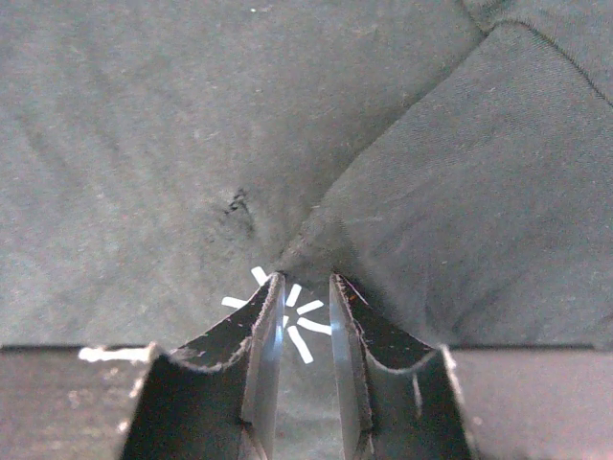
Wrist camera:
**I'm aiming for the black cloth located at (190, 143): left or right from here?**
left

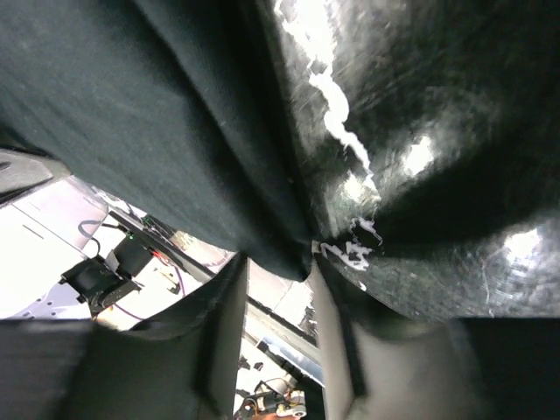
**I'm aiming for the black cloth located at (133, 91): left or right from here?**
left

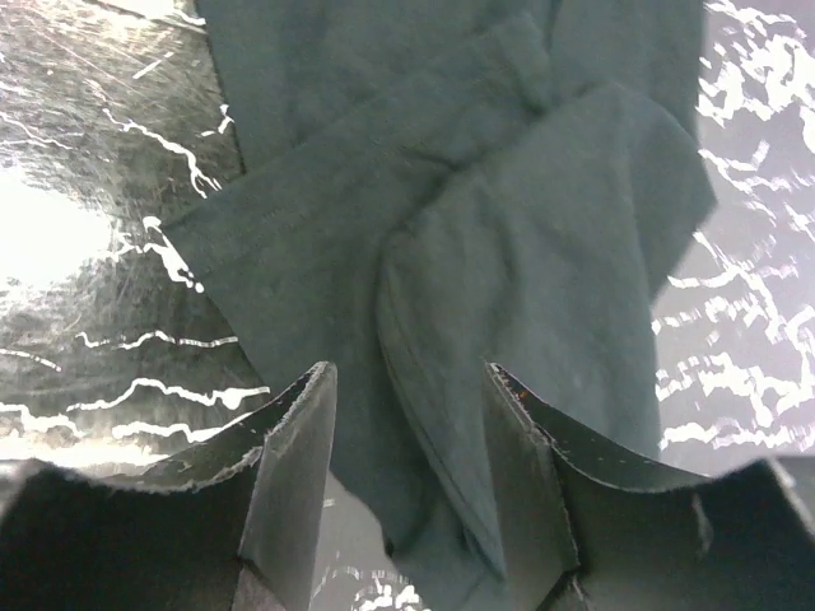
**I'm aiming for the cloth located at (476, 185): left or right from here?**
right

